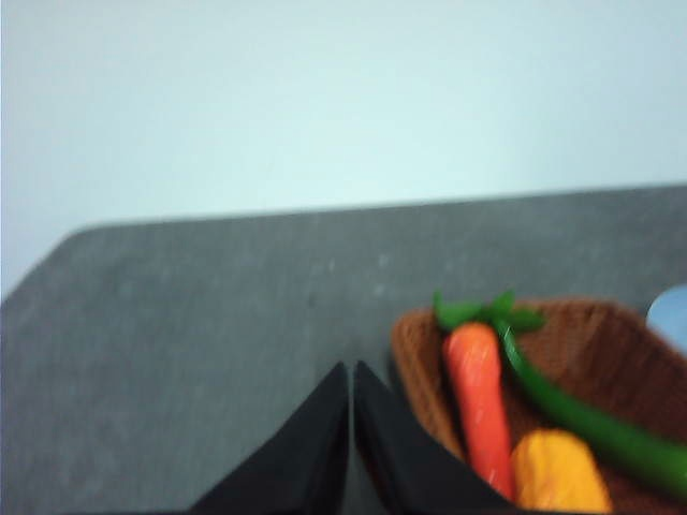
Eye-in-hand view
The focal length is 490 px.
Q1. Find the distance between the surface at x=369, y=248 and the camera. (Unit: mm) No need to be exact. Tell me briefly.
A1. The range from the camera to the surface at x=369, y=248 is 662 mm.

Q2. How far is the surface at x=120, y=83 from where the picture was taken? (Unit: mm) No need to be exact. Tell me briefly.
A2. The surface at x=120, y=83 has a depth from the camera of 667 mm.

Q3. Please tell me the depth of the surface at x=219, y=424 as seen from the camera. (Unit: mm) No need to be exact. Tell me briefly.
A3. From where the picture was taken, the surface at x=219, y=424 is about 383 mm away.

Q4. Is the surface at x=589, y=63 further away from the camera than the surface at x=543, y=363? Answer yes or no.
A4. Yes.

